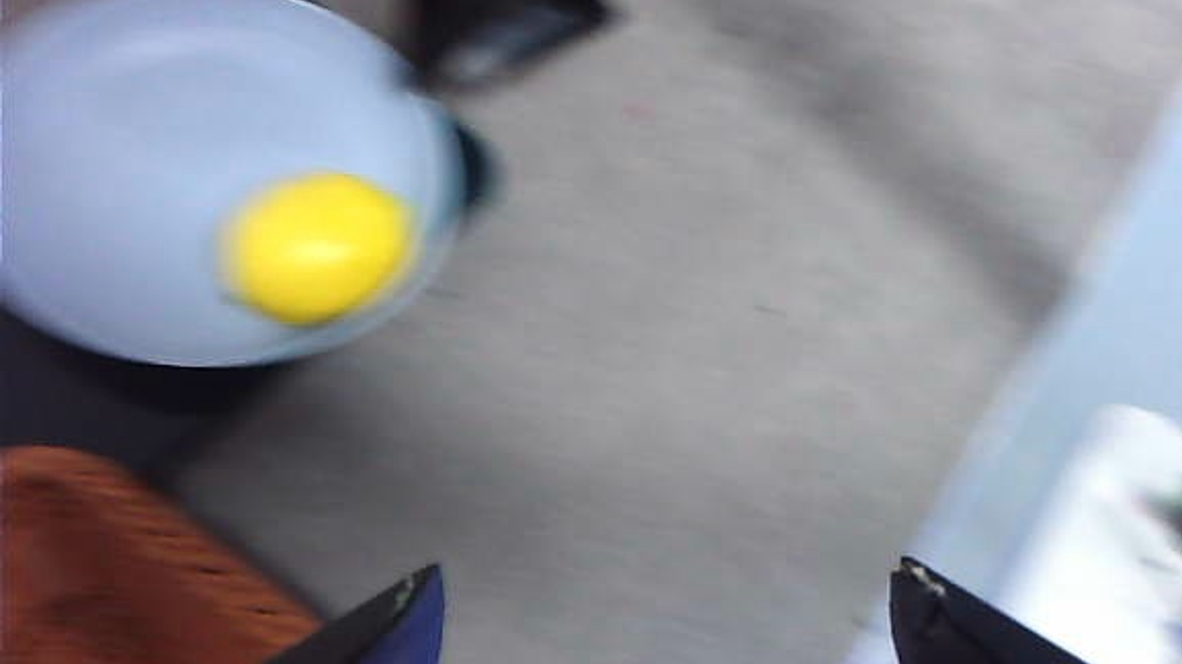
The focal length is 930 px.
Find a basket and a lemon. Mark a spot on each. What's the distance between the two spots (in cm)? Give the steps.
Basket: pixel (103, 587), depth ≈ 35.1 cm
Lemon: pixel (312, 251), depth ≈ 38.6 cm
Difference across the image ≈ 14.7 cm
Depth difference = 38.6 - 35.1 = 3.5 cm
Straight-line distance = √(difference across the image² + depth difference²) = √(14.7² + 3.5²) = 15.1 cm
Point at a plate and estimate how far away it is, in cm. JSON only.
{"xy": [123, 136], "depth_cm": 44.4}
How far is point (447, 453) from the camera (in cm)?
42.0
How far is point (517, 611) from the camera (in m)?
0.400
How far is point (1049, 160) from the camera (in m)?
0.579
